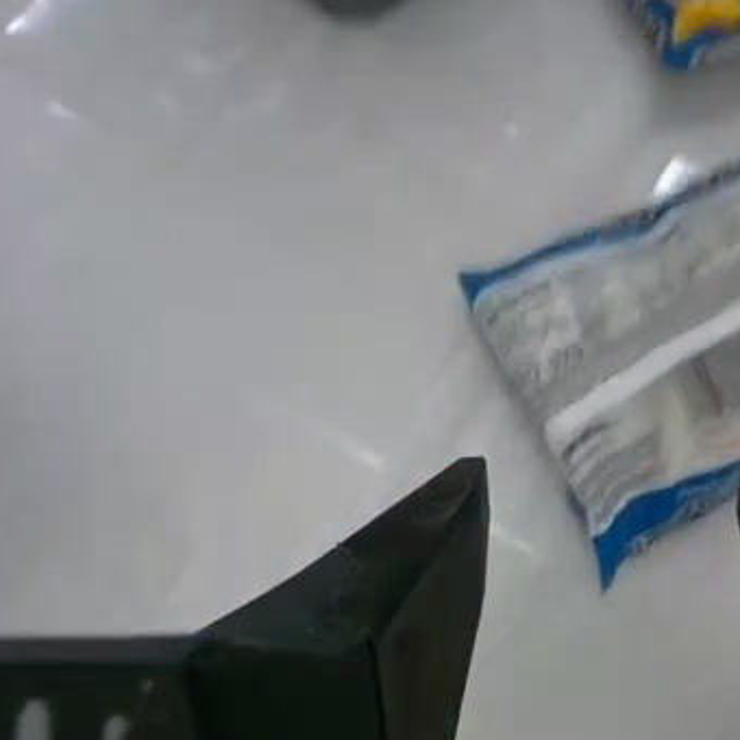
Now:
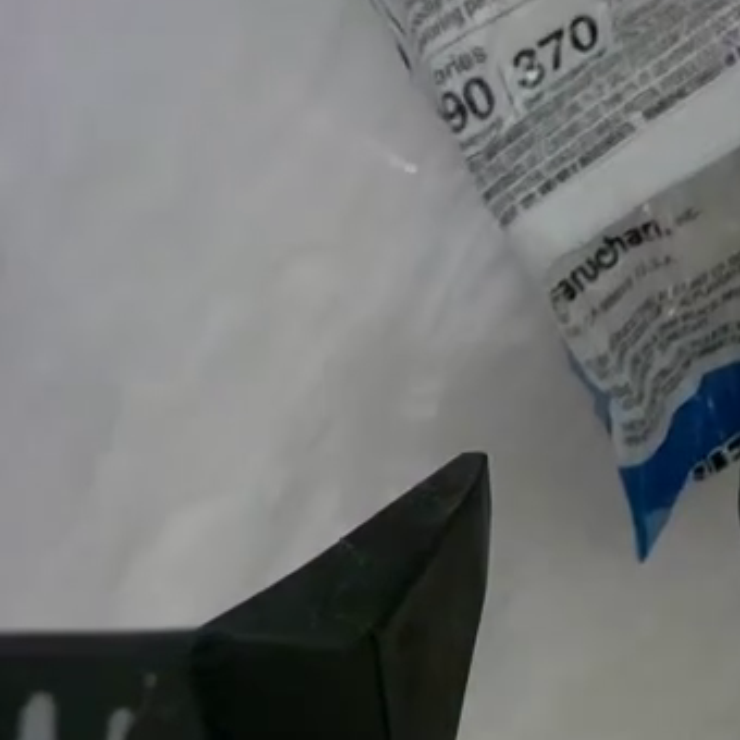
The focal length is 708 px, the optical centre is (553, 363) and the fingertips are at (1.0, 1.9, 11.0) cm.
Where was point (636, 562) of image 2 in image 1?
[601, 596]
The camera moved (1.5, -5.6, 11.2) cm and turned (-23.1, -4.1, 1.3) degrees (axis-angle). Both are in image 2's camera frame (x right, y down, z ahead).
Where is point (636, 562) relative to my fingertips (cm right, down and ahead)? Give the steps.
In image 1: (601, 596)
Lens distortion: small
Corrected for the turn = (601, 596) rotated by (23.1, 4.1, -1.3) degrees = (651, 301)
Parallax in y = 301 - 562 = -261 px
Pixels from centre = 301 - 363 = -62 px
Depth = (focal length * move down - pixels from centre * move ahead) / parallax = (708 * (-5.6) - (-62) * 11.2) / (-261) = (-3964.8 - (-694.4)) / (-261) = -3270.4 / (-261) = 12.5 cm
Right of the camera = (x - centre x) * depth / focal length = (636 - 553) * 12.5 / 708 = 1.5 cm
Down from the camera = (y - centre y) * depth / focal length = (562 - 363) * 12.5 / 708 = 3.5 cm
Offset = (right, down, depth) - fingertips = (1.5, 3.5, 12.5) - (1.0, 1.9, 11.0) = (0.5, 1.6, 1.5) cm
Would the fingertips close on that exact spot? no
